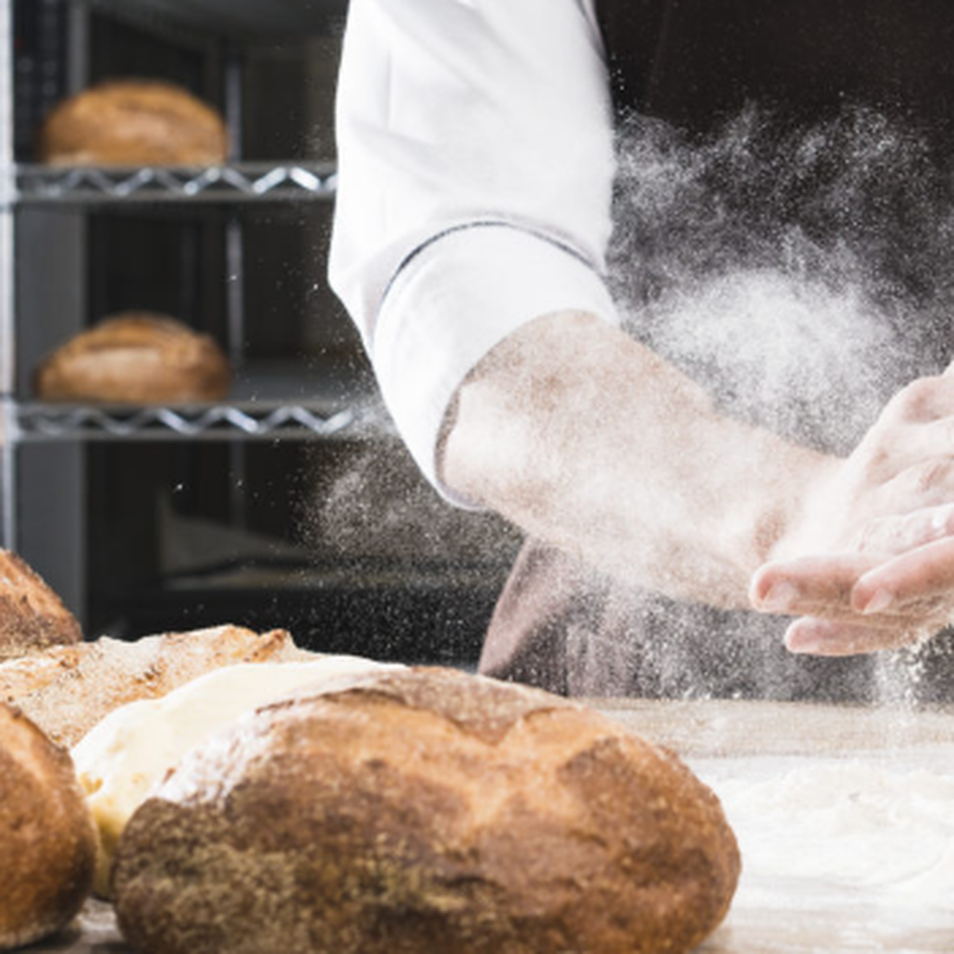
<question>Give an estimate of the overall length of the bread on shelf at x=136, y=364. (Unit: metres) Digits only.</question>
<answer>0.19</answer>
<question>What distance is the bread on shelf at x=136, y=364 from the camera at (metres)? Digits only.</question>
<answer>2.78</answer>
